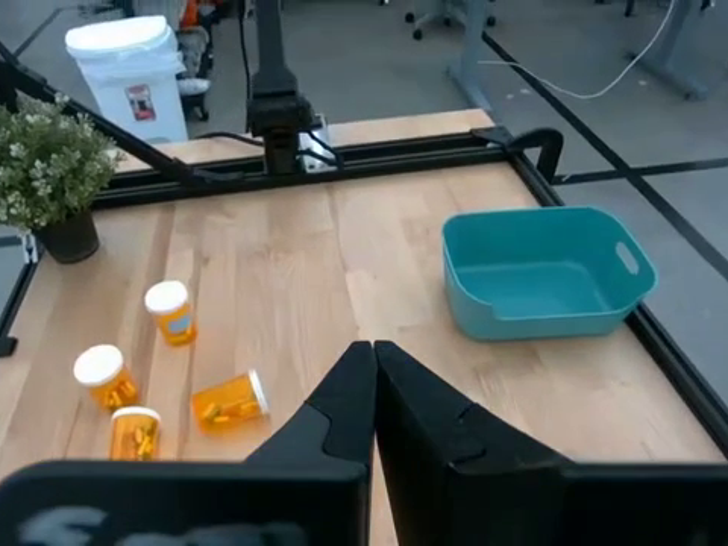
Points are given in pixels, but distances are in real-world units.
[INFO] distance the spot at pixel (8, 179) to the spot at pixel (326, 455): 0.61 metres
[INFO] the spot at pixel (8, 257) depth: 1.90 metres
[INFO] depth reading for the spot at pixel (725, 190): 2.17 metres
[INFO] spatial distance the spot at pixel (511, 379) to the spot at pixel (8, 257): 2.14 metres
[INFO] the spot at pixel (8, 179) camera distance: 0.51 metres
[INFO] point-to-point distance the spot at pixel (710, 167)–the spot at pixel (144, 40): 2.51 metres
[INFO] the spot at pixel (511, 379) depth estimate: 0.52 metres
